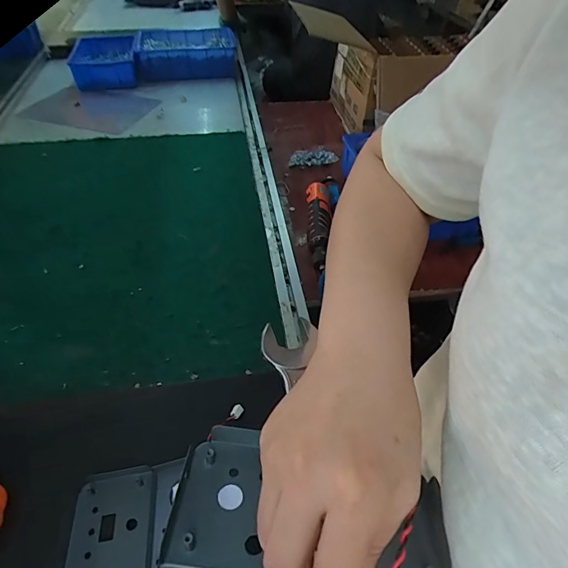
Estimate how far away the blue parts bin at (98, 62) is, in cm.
130.5
